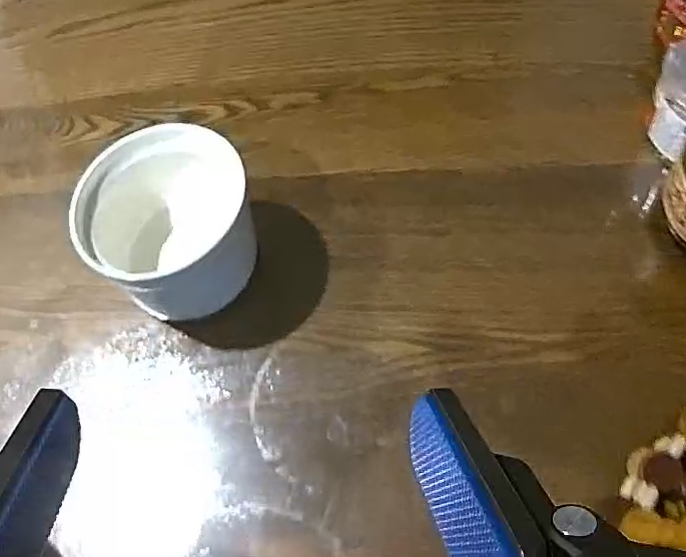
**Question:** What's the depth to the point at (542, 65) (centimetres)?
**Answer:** 37 centimetres

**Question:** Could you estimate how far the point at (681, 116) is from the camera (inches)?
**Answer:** 12 inches

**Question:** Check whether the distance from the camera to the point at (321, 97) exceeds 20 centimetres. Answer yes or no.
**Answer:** Yes

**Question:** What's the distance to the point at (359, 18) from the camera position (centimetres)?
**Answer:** 40 centimetres

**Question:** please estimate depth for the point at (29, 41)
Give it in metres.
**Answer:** 0.43 metres

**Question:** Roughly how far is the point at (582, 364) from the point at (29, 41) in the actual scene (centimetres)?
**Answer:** 46 centimetres

